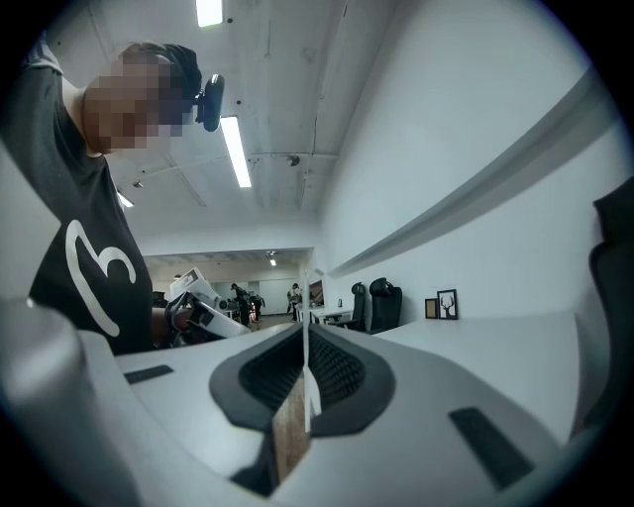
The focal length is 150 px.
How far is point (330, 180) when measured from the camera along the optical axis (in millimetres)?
2458

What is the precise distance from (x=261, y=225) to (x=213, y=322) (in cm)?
323.6

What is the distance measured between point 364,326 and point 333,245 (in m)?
1.39

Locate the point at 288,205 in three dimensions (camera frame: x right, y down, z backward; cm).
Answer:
(-56.1, -108.1, -338.7)

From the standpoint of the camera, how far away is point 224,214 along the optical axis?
3.08 metres

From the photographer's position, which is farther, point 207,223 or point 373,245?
point 207,223

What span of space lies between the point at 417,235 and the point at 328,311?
184.8 cm

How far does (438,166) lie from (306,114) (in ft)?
5.67

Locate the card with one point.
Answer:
(304,362)

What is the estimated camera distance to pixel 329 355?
0.265ft

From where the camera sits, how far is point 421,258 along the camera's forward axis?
1015mm

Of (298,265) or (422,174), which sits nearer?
(422,174)

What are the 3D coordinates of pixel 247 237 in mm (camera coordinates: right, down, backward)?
(-1407, -315, -3062)

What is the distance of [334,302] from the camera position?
2.88 metres

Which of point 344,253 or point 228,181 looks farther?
point 228,181

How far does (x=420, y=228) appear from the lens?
1.00 m

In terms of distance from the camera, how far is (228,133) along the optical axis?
1.24 metres

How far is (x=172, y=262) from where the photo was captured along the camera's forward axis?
4180 mm
